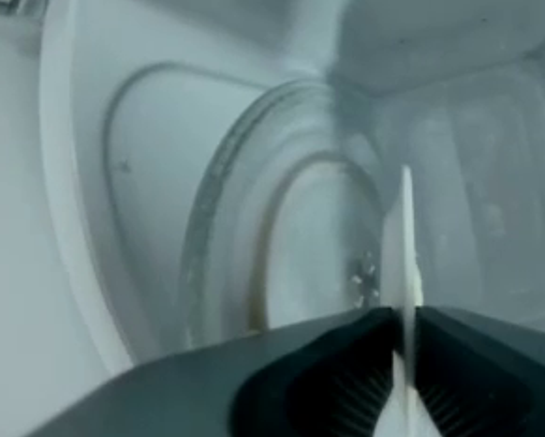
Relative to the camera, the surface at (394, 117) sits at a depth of 238mm.
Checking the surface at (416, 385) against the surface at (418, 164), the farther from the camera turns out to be the surface at (418, 164).
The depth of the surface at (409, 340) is 97mm.
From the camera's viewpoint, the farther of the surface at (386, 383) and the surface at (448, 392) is the surface at (386, 383).
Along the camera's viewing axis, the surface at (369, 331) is 92mm out.
